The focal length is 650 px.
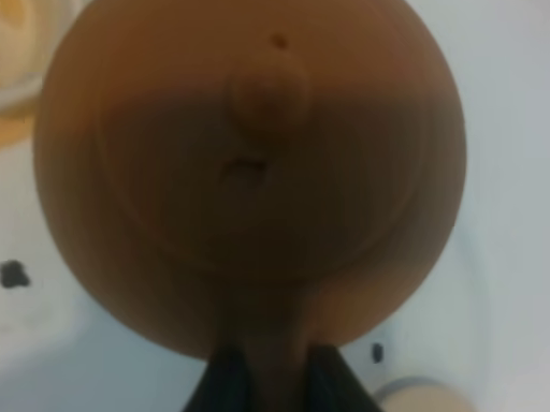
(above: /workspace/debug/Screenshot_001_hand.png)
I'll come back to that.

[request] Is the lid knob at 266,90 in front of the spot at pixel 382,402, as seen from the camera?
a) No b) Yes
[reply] b
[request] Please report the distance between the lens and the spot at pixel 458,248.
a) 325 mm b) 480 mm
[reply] a
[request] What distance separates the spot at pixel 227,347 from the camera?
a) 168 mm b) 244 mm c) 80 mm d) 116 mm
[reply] d
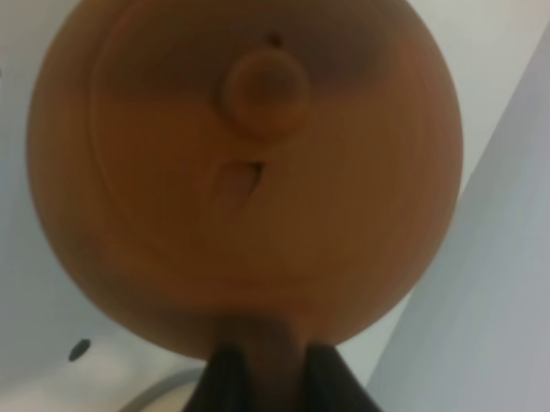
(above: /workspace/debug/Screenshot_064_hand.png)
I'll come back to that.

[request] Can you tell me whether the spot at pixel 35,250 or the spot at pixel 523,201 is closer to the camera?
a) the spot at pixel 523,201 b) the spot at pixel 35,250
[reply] b
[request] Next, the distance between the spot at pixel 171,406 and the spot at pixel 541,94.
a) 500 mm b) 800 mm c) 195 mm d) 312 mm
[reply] d
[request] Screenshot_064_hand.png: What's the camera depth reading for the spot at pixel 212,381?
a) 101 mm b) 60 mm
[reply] a
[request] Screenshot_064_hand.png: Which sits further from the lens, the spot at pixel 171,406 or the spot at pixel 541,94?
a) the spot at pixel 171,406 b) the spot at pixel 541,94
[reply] b
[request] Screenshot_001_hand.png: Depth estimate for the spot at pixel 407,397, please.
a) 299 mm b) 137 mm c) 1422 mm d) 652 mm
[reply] a
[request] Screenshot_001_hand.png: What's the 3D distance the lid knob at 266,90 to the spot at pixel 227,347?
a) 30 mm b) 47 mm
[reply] b
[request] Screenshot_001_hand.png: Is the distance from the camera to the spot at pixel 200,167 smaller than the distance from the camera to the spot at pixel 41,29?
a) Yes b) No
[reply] a
